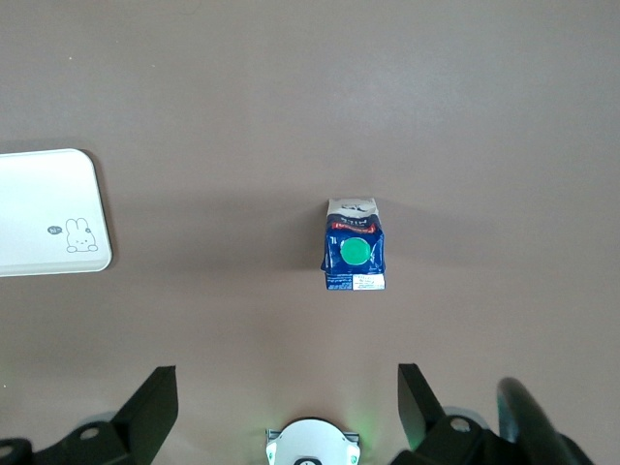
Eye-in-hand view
Prompt: Measure the sideways offset of the green cap located at (354, 249) from the jaws. Use mm. Number only. Use signs: + is right.
Response: 63

Prompt: The green cap located at (354, 249): how far in front of the fingers, along the direction the hand points? Use mm. Number only.
Response: 285

